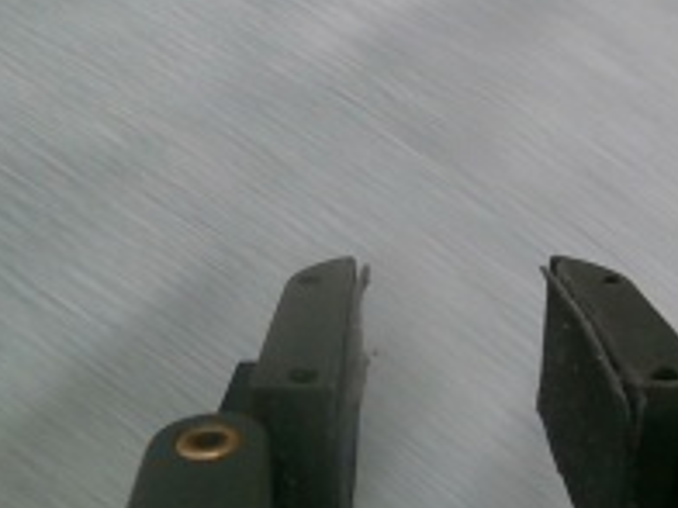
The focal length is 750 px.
Between the spot at (281,195) and the spot at (648,105), the lens is nearest to the spot at (281,195).
The vector from the spot at (281,195) to the spot at (302,361) has a length of 0.097 m.
Looking through the camera, the spot at (454,236) is about 0.177 m away.
Measured from the camera, the spot at (95,22) sits behind the spot at (302,361) by 0.110 m.
The actual distance between the spot at (264,440) and the spot at (454,236) is close to 0.115 m.
Looking at the spot at (278,247) and the spot at (264,440), what sits nearer the lens is the spot at (264,440).
distance from the spot at (95,22) to the spot at (648,105) is roughly 0.154 m
